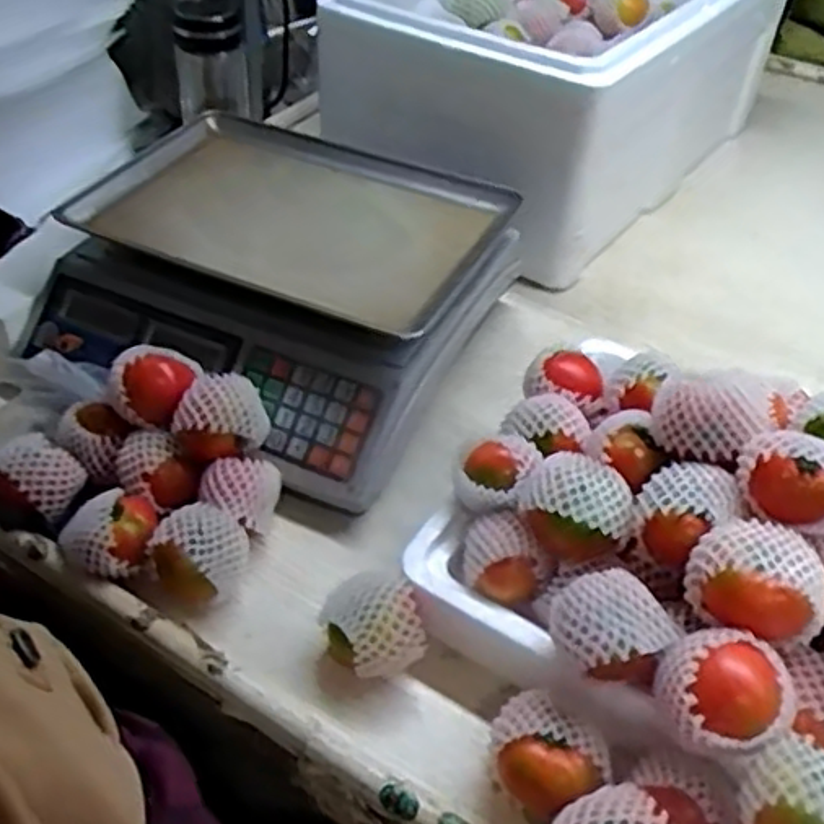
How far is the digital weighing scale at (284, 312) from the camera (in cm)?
80.4
